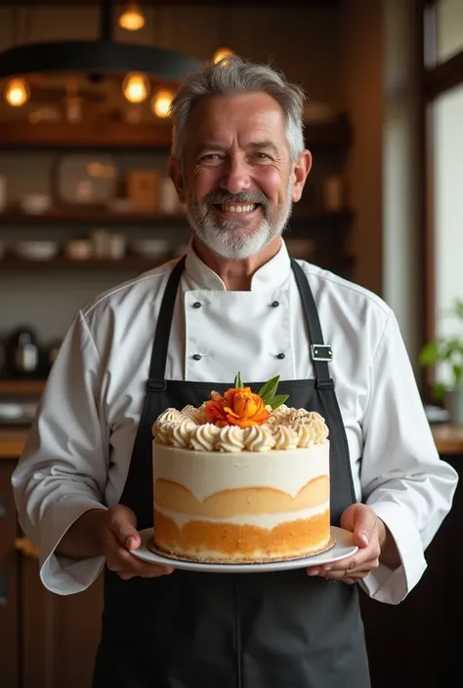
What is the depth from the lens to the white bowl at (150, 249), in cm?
586.7
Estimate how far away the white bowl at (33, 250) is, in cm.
584.4
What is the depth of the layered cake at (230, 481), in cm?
142.1
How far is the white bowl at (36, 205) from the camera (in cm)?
583.2
